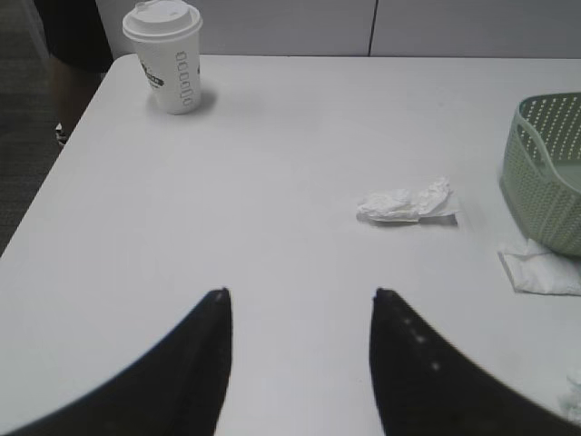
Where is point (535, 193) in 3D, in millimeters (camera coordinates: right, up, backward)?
(221, 10, -411)

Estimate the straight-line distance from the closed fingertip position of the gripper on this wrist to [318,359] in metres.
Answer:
0.26

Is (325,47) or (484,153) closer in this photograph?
(484,153)

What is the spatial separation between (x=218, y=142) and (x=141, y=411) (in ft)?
1.64

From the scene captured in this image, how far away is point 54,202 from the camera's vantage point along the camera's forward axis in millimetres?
473

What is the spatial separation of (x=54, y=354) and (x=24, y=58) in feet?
6.78

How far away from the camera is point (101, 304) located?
39.1 centimetres

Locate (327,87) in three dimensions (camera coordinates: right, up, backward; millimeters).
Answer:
(49, 168, -638)

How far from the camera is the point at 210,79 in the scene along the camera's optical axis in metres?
0.65

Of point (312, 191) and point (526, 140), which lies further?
point (312, 191)

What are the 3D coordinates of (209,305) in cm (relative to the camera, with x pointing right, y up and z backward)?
(-2.0, -2.4, -10.6)

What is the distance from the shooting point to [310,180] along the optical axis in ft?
1.66

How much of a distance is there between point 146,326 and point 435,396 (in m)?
0.35

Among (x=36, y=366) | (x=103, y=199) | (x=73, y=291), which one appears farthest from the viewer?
(x=103, y=199)

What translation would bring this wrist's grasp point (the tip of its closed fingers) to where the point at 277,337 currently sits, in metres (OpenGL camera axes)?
(-0.016, -0.078, -0.254)

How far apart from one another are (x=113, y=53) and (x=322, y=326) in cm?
56.9

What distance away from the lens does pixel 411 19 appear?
65.5 cm

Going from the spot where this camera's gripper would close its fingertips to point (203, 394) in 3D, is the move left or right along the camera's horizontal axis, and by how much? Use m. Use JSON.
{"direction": "left", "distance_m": 0.020}

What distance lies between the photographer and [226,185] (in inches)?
19.52

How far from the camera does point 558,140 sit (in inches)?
19.48

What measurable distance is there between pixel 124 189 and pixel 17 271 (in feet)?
0.42

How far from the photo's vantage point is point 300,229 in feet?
1.49

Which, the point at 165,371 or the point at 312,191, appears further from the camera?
the point at 312,191

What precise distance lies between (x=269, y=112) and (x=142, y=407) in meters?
0.55

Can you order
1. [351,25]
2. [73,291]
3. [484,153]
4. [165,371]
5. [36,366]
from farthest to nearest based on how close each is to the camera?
[351,25] → [484,153] → [73,291] → [36,366] → [165,371]

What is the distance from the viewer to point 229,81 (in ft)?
2.11

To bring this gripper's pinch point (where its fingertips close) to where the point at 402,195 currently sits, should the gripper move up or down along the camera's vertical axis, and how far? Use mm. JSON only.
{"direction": "up", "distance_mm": 42}
